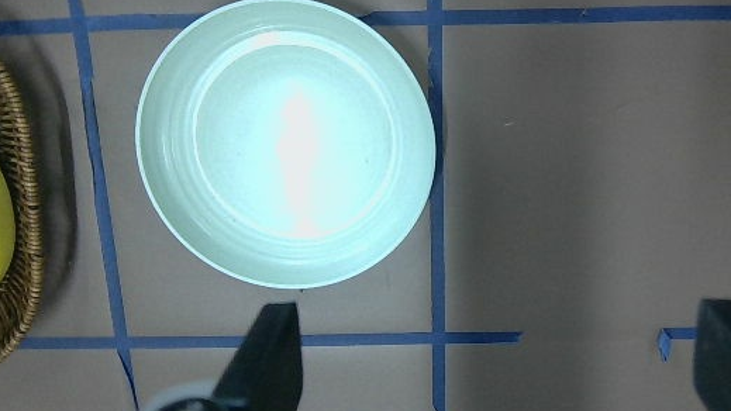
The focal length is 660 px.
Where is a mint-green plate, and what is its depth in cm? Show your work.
Pixel: (286, 135)
Endpoints: (177, 36), (391, 250)
Apparent size = sqrt((391 - 177)^2 + (250 - 36)^2) = 303 px
True size ≈ 19.9 cm
Distance from the camera = focal length * true size / apparent size = 660 * 19.9 / 303 = 43.3 cm
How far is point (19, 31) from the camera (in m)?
0.439
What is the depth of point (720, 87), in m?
0.454
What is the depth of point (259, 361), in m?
0.119
